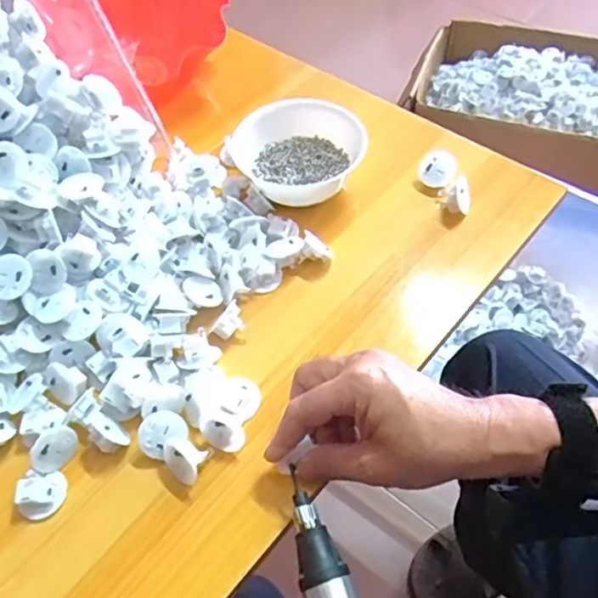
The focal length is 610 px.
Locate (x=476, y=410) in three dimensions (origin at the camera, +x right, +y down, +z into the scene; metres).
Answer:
(0.106, 0.067, 0.363)

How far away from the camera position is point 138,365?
43.7 cm

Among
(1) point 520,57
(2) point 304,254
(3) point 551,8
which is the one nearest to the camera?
(2) point 304,254

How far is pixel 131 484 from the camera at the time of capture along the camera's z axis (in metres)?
0.416

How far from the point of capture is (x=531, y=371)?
1.841 feet

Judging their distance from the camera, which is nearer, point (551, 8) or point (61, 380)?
point (61, 380)

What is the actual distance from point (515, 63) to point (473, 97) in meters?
0.094

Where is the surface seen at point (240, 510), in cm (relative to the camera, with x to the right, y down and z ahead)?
(-3.8, 14.0, 40.2)

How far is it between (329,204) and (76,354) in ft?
0.826

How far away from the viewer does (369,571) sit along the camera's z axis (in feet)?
2.707

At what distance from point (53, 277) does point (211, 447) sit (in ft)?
0.559

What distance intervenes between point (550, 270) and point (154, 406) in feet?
2.512

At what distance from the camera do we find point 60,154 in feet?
1.549

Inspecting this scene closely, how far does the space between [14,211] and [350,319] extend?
269mm

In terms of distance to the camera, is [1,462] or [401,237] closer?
[1,462]

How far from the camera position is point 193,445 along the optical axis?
416 mm

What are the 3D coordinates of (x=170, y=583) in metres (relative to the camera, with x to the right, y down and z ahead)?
(-0.080, 0.176, 0.376)

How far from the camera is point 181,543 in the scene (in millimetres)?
390

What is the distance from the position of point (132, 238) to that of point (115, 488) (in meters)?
0.194

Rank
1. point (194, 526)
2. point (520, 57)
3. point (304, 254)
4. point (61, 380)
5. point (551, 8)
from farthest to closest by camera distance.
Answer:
point (551, 8) → point (520, 57) → point (304, 254) → point (61, 380) → point (194, 526)

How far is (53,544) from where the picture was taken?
39.5 centimetres

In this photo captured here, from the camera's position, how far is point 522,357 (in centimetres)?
57.8

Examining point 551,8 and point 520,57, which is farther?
point 551,8
